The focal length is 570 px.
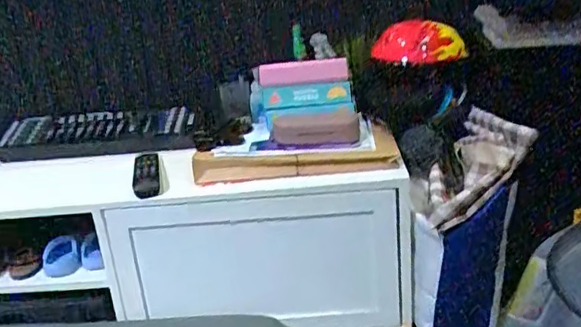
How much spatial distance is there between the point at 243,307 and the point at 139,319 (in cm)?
21.7

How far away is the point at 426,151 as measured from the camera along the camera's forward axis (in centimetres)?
110.5

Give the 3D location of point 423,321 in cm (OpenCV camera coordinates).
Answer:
(25.8, 30.6, 110.6)

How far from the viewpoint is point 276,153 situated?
1075 mm

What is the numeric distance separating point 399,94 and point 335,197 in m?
0.263

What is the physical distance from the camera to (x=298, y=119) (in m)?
1.124

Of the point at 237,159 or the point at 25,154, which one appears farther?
the point at 25,154

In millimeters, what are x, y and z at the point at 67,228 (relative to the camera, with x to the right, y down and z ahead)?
(-432, 127, 1105)

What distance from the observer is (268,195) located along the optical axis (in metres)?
1.072

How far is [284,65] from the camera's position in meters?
1.188

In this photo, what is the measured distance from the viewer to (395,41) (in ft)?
3.809

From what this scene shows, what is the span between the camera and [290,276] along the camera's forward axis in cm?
112.4

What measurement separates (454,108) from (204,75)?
1.659ft

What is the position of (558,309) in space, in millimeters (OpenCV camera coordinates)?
(504, 274, 1072)

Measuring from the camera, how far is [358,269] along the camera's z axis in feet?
3.622

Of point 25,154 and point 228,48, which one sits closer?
point 228,48

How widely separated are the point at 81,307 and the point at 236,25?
654 mm

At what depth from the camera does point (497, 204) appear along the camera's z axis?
0.990 meters

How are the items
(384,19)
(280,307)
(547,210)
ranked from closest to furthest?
(547,210), (280,307), (384,19)

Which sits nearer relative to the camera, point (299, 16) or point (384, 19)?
point (299, 16)

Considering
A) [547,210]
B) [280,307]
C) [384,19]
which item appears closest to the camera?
[547,210]

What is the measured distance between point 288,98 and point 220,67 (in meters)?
0.153

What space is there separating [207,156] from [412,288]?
1.516ft
